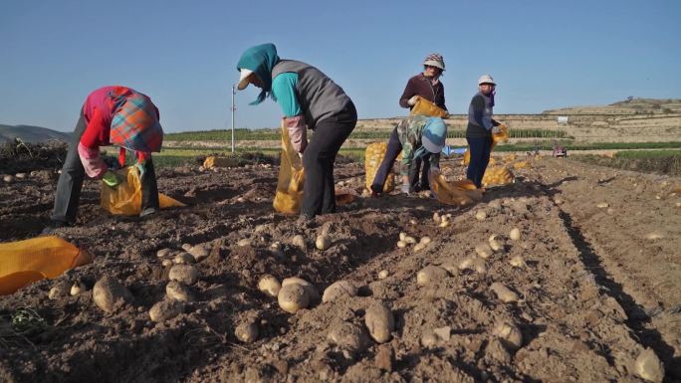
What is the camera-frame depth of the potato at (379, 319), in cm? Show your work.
Edge pixels: (379, 300), (379, 343)
True size across the view ≈ 15.6 cm
Size in the image = 343 - 300 = 43 px
Focal length ≈ 510 px
Depth = focal length · true size / size in the image = 510 · 15.6 / 43 = 185.0 cm
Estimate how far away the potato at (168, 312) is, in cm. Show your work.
Edge pixels: (149, 318), (184, 304)
True size across the view ≈ 14.7 cm
Size in the image = √((184 - 149)² + (318 - 304)²) = 38 px
Depth = focal length · true size / size in the image = 510 · 14.7 / 38 = 197.3 cm
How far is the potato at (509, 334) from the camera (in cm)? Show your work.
Edge pixels: (493, 334), (522, 335)
True size across the view ≈ 10.2 cm
Size in the image = √((522 - 493)² + (335 - 334)²) = 29 px
Depth = focal length · true size / size in the image = 510 · 10.2 / 29 = 179.4 cm
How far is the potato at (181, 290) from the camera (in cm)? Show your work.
Edge pixels: (165, 287), (193, 295)
True size across the view ≈ 12.4 cm
Size in the image = √((193 - 165)² + (295 - 287)²) = 29 px
Depth = focal length · true size / size in the image = 510 · 12.4 / 29 = 218.1 cm
